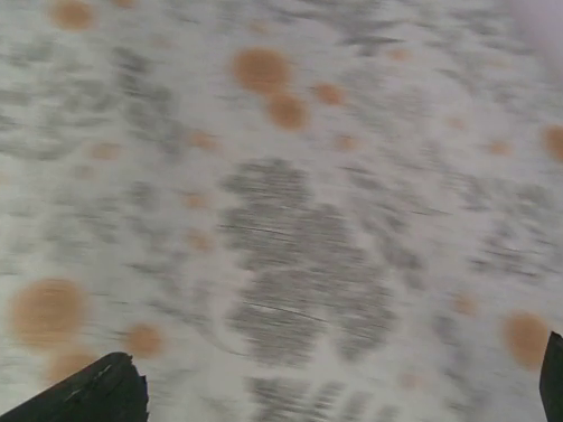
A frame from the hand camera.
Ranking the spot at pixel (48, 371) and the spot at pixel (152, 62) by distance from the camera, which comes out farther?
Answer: the spot at pixel (152, 62)
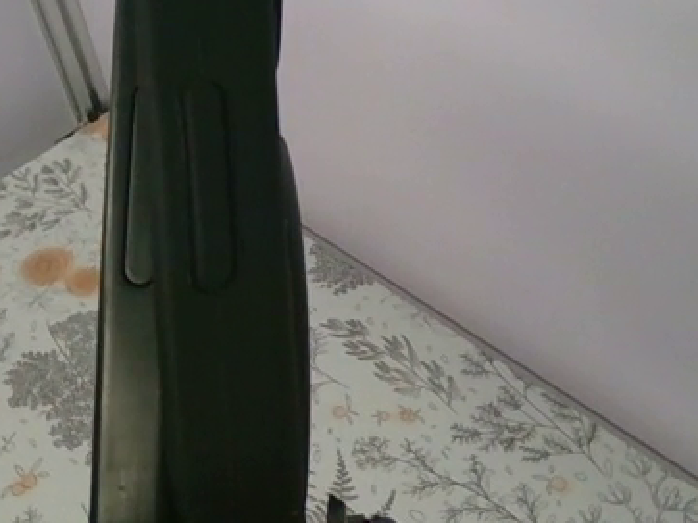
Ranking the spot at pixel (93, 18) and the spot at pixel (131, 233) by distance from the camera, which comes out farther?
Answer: the spot at pixel (93, 18)
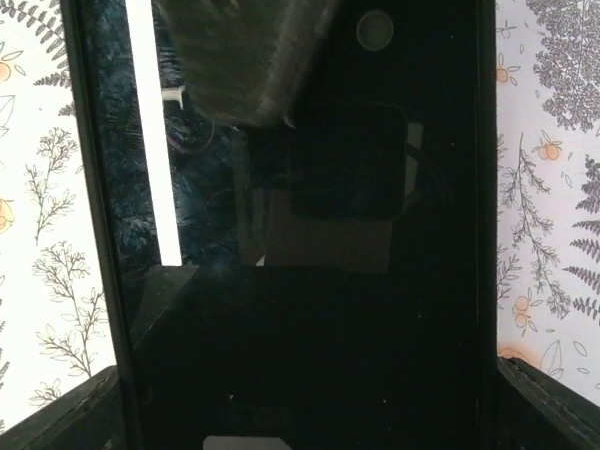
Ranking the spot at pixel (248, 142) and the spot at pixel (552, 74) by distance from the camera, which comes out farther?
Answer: the spot at pixel (552, 74)
